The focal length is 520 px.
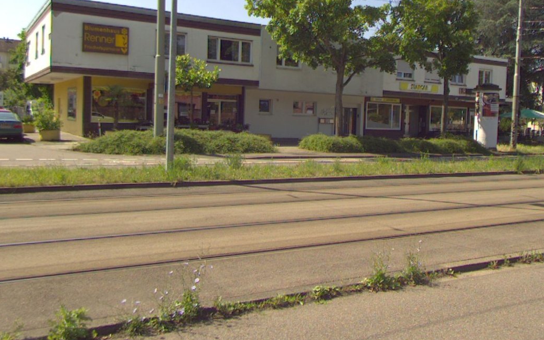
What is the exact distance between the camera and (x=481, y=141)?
3281 centimetres

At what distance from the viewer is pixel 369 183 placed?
1263 cm

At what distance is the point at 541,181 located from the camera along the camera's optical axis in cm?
1456

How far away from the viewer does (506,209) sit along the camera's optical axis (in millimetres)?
9586

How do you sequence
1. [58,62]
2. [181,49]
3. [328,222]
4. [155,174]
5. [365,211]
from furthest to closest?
[181,49], [58,62], [155,174], [365,211], [328,222]

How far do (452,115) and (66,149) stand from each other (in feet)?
138

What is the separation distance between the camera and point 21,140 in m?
24.1

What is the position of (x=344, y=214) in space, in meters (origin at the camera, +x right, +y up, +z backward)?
(1.20, -0.70, -8.54)

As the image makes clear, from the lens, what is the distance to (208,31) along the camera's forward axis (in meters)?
29.9

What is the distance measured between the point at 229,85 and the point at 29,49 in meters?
12.9

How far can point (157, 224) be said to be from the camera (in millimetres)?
7322

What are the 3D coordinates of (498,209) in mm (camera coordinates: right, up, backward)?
(4205, -685, -9667)

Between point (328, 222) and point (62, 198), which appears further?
point (62, 198)

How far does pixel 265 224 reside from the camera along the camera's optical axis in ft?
24.9

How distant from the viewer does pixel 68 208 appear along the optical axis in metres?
8.25

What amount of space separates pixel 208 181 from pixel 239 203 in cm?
249

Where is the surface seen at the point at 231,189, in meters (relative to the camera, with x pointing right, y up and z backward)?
(-0.86, -0.39, -10.82)

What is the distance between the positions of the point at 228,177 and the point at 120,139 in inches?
410

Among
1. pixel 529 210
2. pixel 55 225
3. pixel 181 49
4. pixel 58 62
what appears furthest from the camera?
pixel 181 49

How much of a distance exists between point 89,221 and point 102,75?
23.6m

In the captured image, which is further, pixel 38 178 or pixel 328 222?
pixel 38 178

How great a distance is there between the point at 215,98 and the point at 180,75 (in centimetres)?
699

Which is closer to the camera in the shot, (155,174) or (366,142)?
(155,174)
